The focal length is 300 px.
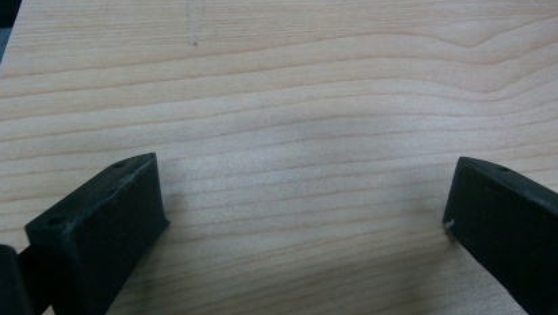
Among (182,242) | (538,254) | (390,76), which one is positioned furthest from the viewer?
(390,76)

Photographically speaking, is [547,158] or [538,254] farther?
[547,158]

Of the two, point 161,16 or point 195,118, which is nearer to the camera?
point 195,118

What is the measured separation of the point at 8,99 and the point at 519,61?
0.737 feet

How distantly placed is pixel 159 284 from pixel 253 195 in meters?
0.042

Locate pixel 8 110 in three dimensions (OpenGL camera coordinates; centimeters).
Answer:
(-11.0, 1.9, -11.7)

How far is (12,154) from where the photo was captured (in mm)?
110

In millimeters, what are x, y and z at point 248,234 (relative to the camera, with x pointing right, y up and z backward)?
(-10, -27, -101)

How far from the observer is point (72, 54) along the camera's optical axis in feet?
0.422

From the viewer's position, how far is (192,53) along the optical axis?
129 mm

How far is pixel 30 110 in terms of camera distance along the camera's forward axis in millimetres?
117

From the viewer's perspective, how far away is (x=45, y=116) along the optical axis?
11.6 centimetres

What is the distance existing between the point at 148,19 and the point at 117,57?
0.025 meters

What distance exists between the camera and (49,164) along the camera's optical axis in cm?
10.8

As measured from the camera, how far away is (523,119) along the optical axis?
0.124 m

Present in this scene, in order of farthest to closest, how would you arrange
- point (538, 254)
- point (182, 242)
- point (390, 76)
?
point (390, 76), point (182, 242), point (538, 254)

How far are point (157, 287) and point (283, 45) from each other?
0.354 ft

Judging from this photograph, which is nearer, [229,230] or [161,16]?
[229,230]

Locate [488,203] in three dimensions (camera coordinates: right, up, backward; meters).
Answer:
(0.052, -0.011, -0.072)

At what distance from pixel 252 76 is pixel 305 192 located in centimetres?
5.5

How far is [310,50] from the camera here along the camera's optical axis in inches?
5.15

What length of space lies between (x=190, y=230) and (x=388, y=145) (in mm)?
81

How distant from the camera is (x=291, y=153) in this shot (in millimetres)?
113
